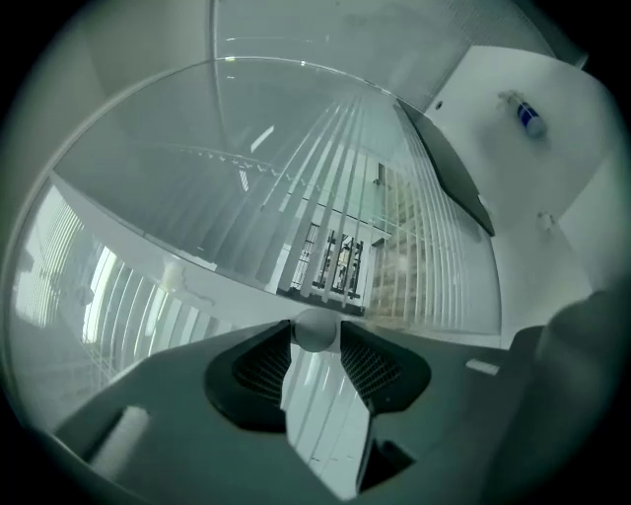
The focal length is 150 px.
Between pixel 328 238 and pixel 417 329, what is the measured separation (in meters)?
0.152

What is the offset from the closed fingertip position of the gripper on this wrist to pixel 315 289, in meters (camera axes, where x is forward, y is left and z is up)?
(0.036, 0.007, 0.014)

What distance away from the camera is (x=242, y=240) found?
14.9 centimetres

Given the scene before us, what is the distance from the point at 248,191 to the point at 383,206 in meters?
0.197

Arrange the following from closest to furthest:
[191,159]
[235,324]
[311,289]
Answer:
1. [235,324]
2. [311,289]
3. [191,159]

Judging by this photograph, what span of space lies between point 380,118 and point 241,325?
25.85 inches

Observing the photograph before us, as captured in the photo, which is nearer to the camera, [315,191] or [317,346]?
[317,346]

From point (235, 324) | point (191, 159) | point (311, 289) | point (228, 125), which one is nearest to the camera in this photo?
point (235, 324)

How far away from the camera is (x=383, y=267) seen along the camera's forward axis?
0.176 m

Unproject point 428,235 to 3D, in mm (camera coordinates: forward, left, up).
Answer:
(214, -189, 25)

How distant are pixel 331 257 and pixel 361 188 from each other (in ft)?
0.434

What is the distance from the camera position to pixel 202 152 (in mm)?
183

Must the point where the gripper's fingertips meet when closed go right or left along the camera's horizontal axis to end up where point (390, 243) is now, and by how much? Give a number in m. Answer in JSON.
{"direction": "right", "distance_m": 0.097}

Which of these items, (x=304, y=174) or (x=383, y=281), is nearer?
(x=383, y=281)

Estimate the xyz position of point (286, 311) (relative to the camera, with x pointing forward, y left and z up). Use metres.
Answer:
(0.105, 0.021, -0.046)

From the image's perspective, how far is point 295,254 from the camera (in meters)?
0.157

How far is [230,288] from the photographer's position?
10.2 centimetres

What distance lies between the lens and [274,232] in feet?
0.530

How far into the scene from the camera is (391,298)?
6.30 inches

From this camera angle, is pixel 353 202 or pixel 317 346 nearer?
pixel 317 346

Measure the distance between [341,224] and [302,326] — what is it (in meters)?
0.130

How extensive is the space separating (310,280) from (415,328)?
0.136m

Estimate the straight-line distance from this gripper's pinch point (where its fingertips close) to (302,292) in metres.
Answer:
0.037

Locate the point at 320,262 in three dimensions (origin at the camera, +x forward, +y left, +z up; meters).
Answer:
(0.160, -0.006, -0.014)

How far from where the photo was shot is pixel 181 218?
0.462 feet

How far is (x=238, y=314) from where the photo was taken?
9.8cm
